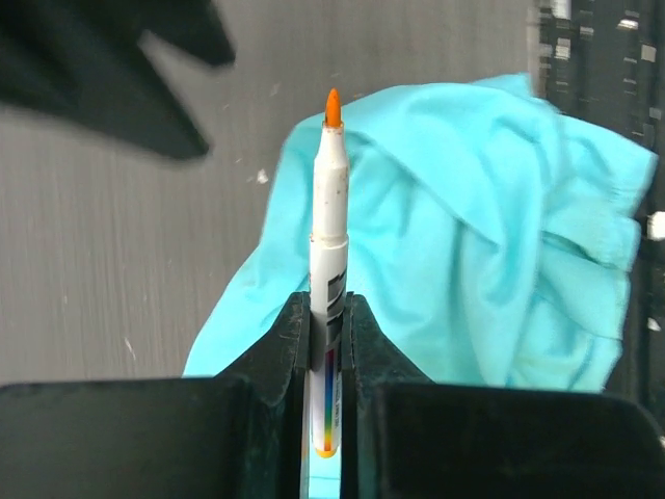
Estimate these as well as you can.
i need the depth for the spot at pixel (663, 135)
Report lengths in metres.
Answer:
0.210
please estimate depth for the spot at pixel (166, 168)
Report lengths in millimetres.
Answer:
398
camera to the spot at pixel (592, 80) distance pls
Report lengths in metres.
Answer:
0.224
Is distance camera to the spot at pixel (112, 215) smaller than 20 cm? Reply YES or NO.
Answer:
NO.
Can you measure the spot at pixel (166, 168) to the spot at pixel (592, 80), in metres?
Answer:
0.328
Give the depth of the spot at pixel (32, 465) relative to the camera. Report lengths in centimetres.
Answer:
3.0
